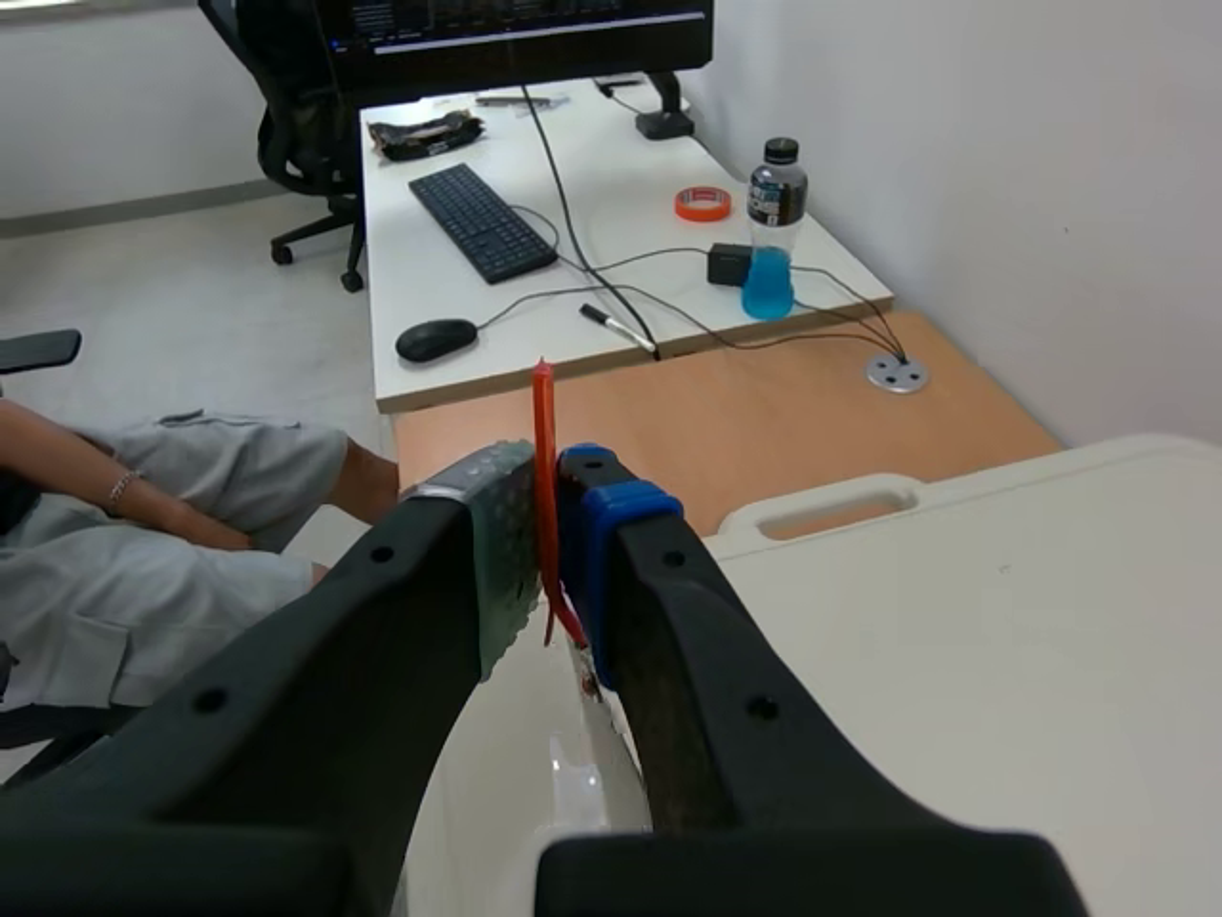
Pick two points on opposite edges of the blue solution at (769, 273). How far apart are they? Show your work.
True span ≈ 9.1 cm
Edge pixels: (769, 249), (769, 319)
Span in pixels = 319 − 249 = 70 px
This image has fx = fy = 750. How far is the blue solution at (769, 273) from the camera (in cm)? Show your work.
Distance from the camera = focal length × true span ÷ span in pixels = 750 × 9.1 ÷ 70 = 97.5 cm
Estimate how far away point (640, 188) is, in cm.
128.7
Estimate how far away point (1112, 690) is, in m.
0.366
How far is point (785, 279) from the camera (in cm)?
96.8
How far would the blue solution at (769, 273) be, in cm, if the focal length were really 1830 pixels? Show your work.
Distance from the camera = focal length × true span ÷ span in pixels = 1830 × 9.1 ÷ 70 = 237.9 cm
